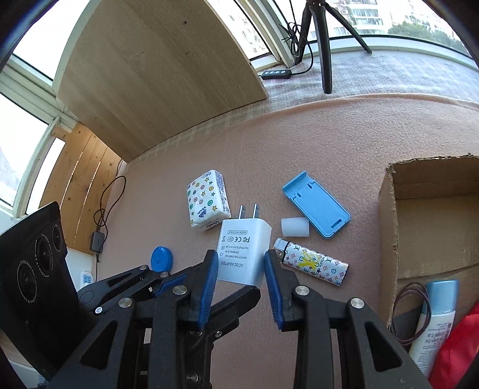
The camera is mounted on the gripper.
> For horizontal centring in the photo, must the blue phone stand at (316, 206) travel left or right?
left
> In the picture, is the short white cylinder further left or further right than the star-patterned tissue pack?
right
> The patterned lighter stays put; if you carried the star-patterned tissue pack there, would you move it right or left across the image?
right
